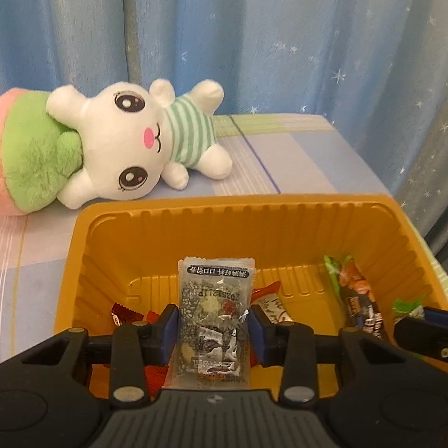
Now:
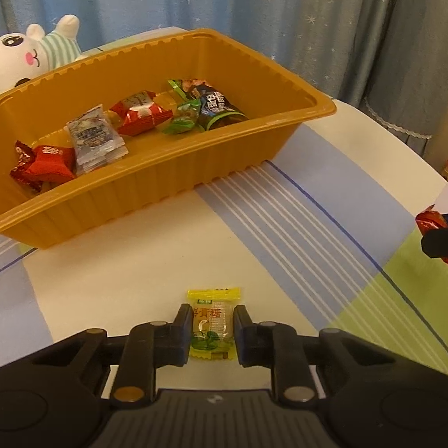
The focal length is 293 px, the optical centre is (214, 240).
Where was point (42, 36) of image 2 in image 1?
[171, 101]
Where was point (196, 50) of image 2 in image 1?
[368, 224]
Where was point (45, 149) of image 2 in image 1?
hidden
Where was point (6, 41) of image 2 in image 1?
[119, 99]
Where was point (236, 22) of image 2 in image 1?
[377, 118]
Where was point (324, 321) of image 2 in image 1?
out of view
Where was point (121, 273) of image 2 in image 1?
out of view
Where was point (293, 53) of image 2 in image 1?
[415, 158]
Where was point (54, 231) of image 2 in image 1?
out of view
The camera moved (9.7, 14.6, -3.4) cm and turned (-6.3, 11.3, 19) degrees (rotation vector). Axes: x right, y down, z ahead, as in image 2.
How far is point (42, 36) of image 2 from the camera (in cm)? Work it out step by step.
Match in image 1: (171, 101)
Lens distortion: too large to triangulate
Depth ≈ 28.1 cm
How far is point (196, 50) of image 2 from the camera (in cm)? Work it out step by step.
Match in image 1: (368, 224)
Lens distortion: too large to triangulate
Depth ≈ 29.0 cm
